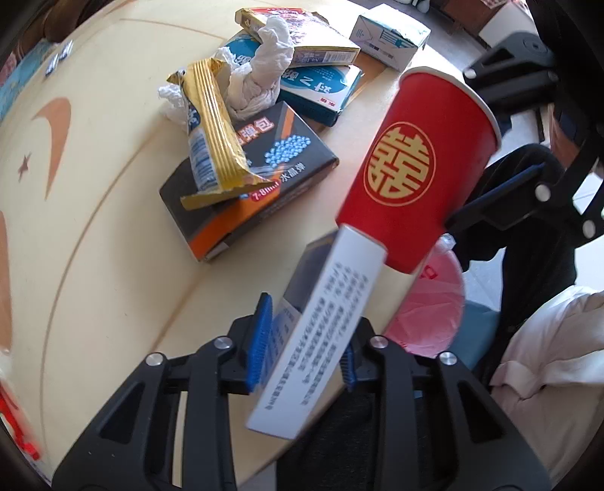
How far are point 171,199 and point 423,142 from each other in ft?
0.407

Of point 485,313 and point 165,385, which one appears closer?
point 165,385

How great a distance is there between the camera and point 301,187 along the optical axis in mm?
121

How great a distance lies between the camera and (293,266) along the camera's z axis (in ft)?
0.448

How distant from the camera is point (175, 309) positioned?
12.3 centimetres

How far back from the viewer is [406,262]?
0.097 meters

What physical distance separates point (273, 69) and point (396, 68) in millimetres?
148

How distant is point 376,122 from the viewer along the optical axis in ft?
0.520

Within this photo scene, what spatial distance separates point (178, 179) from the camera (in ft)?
0.354

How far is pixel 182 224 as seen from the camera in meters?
0.109

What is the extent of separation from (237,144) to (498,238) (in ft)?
1.619

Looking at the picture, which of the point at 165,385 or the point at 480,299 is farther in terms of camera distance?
the point at 480,299

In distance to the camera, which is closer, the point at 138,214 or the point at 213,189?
the point at 213,189

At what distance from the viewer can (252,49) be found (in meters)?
0.126

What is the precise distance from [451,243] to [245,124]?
0.390 metres

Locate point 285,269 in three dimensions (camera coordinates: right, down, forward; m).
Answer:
(-0.010, 0.015, 0.136)

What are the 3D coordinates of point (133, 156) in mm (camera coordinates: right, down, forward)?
(-122, -63, 128)

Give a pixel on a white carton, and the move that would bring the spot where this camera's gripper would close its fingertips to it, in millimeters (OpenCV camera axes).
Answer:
[321,324], offset (7, -8, -58)
